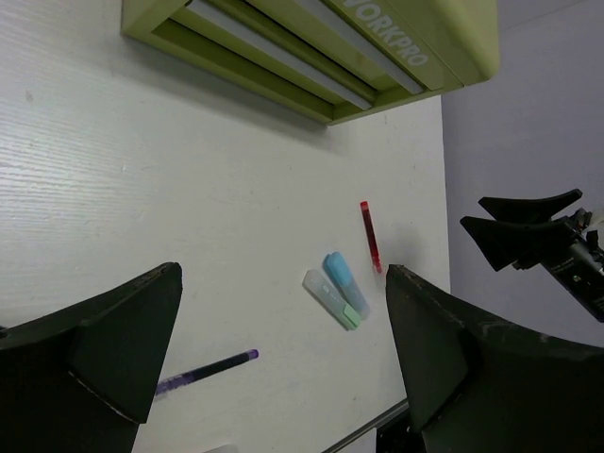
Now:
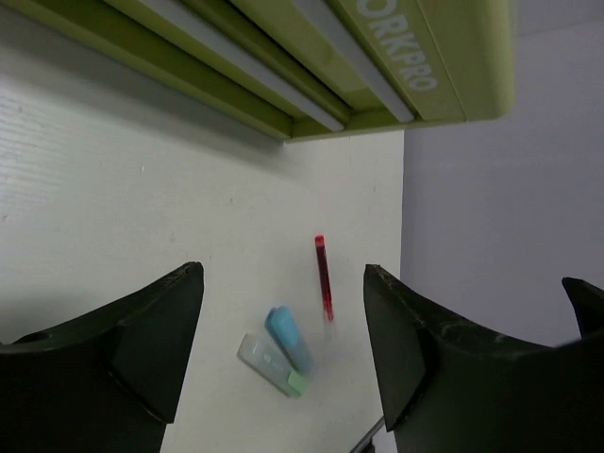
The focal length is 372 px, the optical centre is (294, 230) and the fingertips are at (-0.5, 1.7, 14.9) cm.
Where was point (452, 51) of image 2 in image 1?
[428, 33]
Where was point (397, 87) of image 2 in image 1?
[402, 66]
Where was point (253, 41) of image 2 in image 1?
[296, 48]
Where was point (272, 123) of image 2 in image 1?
[317, 109]
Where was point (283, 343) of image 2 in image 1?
[338, 282]
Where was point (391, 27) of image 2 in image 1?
[382, 24]
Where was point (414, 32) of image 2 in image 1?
[398, 25]
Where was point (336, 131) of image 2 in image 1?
[366, 109]
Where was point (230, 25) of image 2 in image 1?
[273, 33]
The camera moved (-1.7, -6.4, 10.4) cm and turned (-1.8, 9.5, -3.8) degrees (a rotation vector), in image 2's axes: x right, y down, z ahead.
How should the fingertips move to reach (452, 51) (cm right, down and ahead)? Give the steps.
In image 1: (428, 33)
Lens distortion: small
Corrected for the turn = (428, 33) rotated by (1.8, -9.5, 3.8) degrees = (376, 35)
Shift in x = 376 - 452 = -76 px
Pixels from centre = 376 - 294 = 82 px
Depth = (focal length × move right - pixels from centre × move ahead) / shift = (372 × (-1.7) - 82 × 10.4) / (-76) = (-632.4 - 852.8) / (-76) = -1485.2 / (-76) = 19.5 cm
Right of the camera ≈ 8.4 cm
Down from the camera ≈ -9.5 cm
From the fingertips = (right, down, depth) - fingertips = (8.4, -9.5, 19.5) - (-0.5, 1.7, 14.9) = (8.9, -11.2, 4.6) cm
Is that point where the fingertips would close? no
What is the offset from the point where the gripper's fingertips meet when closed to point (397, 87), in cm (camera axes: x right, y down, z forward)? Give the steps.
In image 1: (402, 66)
Lens distortion: small
Corrected for the turn = (402, 66) rotated by (1.8, -9.5, 3.8) degrees = (349, 63)
Shift in x = 349 - 397 = -48 px
Pixels from centre = 349 - 294 = 55 px
Depth = (focal length × move right - pixels from centre × move ahead) / shift = (372 × (-1.7) - 55 × 10.4) / (-48) = (-632.4 - 572) / (-48) = -1204.4 / (-48) = 25.1 cm
Right of the camera = (x - centre x) × depth / focal length = (397 - 294) × 25.1 / 372 = 6.9 cm
Down from the camera = (y - centre y) × depth / focal length = (87 - 230) × 25.1 / 372 = -9.6 cm
From the fingertips = (right, down, depth) - fingertips = (6.9, -9.6, 25.1) - (-0.5, 1.7, 14.9) = (7.4, -11.3, 10.2) cm
Is that point where the fingertips would close? no
